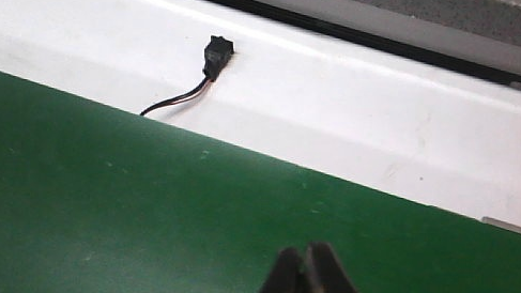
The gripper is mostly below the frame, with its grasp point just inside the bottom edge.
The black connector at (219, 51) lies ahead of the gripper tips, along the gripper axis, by 14.0 inches.
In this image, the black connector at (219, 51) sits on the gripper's left.
